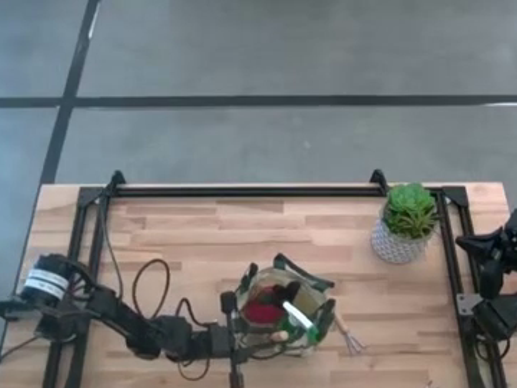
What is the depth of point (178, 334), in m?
0.79
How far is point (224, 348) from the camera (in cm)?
79.9
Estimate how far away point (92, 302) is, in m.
0.72
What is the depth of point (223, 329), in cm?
80.8
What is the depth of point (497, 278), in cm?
74.0
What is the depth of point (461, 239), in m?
0.84
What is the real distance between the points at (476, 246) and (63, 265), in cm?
69.3
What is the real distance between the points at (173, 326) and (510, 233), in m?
0.58
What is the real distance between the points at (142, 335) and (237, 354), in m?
0.18
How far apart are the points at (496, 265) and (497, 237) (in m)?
0.08
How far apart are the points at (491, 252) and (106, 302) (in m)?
0.65
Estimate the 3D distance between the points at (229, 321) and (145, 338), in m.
0.16
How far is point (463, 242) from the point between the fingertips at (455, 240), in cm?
2.0
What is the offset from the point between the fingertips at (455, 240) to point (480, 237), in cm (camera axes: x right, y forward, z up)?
3.3, -2.7, 0.4
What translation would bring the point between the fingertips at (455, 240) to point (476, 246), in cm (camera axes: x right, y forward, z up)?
1.9, -4.0, -1.2
